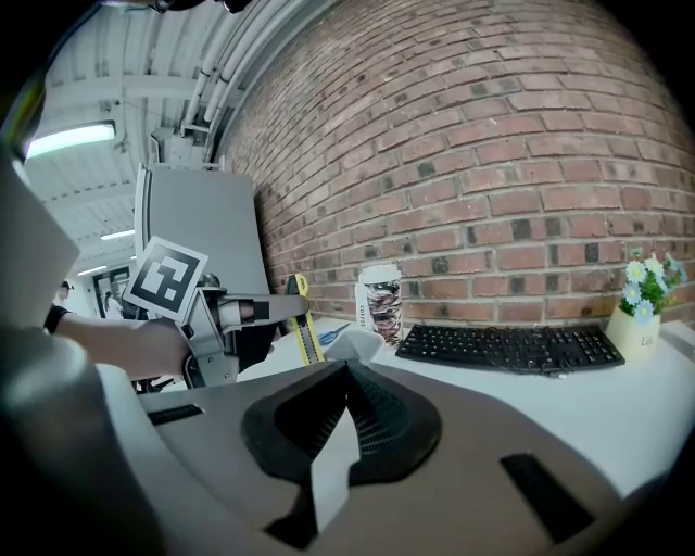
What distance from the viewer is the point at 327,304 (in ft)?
2.062

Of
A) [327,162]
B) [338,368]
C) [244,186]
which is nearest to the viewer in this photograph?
[338,368]

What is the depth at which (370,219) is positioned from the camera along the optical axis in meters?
0.444

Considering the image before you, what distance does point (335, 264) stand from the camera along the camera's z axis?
1.836 ft

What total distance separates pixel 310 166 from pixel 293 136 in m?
0.214

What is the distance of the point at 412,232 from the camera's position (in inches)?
15.09

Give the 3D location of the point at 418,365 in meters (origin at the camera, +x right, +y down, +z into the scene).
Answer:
(0.132, 0.162, 0.275)

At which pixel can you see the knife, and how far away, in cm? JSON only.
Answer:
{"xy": [306, 333], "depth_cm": 21.2}

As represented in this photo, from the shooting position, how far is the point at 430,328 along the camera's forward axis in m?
0.355

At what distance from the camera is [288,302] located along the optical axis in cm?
18.3

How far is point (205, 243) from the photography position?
54.6 cm

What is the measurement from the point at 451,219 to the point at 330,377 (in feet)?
1.259

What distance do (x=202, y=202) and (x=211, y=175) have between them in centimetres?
14.4

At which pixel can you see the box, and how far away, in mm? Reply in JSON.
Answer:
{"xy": [355, 344], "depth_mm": 289}

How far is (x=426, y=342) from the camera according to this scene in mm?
308

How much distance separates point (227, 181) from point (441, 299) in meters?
0.973

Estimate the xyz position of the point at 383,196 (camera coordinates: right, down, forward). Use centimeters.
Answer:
(9.4, -22.1, 40.4)

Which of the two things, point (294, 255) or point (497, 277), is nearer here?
point (497, 277)

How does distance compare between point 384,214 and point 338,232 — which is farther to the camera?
point 338,232
